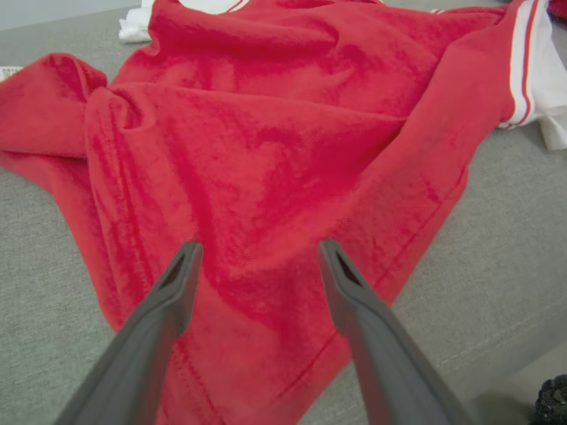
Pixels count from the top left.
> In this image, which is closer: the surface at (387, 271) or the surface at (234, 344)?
surface at (234, 344)
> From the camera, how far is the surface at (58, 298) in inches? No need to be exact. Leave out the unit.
5
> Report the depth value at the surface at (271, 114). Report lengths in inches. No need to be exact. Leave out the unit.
7
